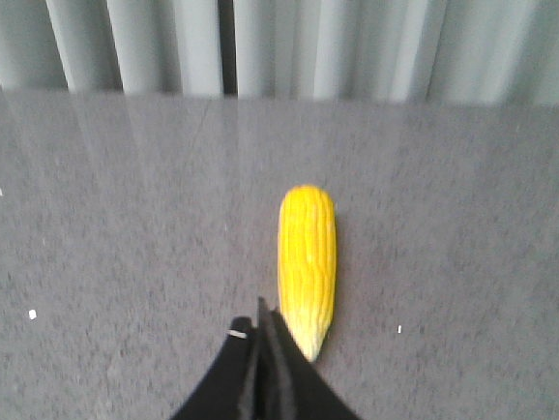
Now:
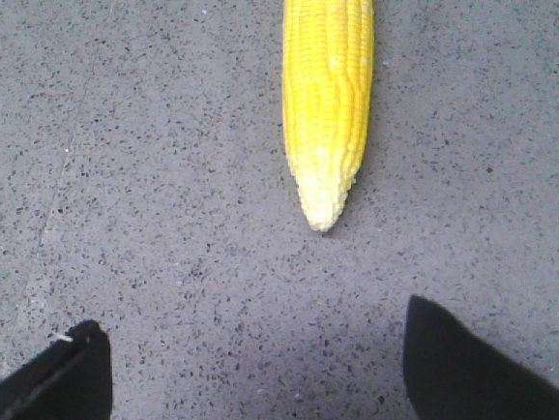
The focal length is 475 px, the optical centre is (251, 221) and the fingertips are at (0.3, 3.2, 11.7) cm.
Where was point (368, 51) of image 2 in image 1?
[332, 253]
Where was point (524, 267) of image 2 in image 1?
[450, 396]
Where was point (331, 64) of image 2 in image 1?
[308, 260]
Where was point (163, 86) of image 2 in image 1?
[197, 273]
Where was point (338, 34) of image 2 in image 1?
[312, 242]
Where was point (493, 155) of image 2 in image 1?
[424, 320]
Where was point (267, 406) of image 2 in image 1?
out of view
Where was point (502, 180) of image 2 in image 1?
[431, 336]
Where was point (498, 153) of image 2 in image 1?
[427, 319]
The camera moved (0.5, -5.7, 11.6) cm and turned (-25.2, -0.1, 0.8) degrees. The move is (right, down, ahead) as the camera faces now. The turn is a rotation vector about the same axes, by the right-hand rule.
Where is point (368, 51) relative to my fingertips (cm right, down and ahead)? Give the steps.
Match in image 1: (332, 253)
Lens distortion: small
Corrected for the turn = (332, 253) rotated by (25.2, 0.1, -0.8) degrees = (338, 34)
Shift in x = 338 − 368 = -30 px
Pixels from centre = 338 − 251 = 87 px
Depth = (focal length × move right − pixels from centre × move ahead) / shift = (475 × 0.5 − 87 × 11.6) / (-30) = (237.5 − 1009.2) / (-30) = -771.7 / (-30) = 25.7 cm
Right of the camera = (x − centre x) × depth / focal length = (368 − 251) × 25.7 / 475 = 6.3 cm
Down from the camera = (y − centre y) × depth / focal length = (51 − 221) × 25.7 / 475 = -9.2 cm
Offset = (right, down, depth) − fingertips = (6.3, -9.2, 25.7) − (0.3, 3.2, 11.7) = (6.0, -12.4, 14.0) cm
Between the fingers? no
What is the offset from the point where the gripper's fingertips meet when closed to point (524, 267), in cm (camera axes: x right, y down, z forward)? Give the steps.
Match in image 1: (450, 396)
Lens distortion: small
Corrected for the turn = (450, 396) rotated by (25.2, 0.1, -0.8) degrees = (440, 177)
Shift in y = 177 − 267 = -90 px
Pixels from centre = 177 − 221 = -44 px
Depth = (focal length × move down − pixels from centre × move ahead) / shift = (475 × (-5.7) − (-44) × 11.6) / (-90) = (-2707.5 − (-510.4)) / (-90) = -2197.1 / (-90) = 24.4 cm
Right of the camera = (x − centre x) × depth / focal length = (524 − 251) × 24.4 / 475 = 14.0 cm
Down from the camera = (y − centre y) × depth / focal length = (267 − 221) × 24.4 / 475 = 2.4 cm
Offset = (right, down, depth) − fingertips = (14.0, 2.4, 24.4) − (0.3, 3.2, 11.7) = (13.7, -0.8, 12.7) cm
Between the fingers? no
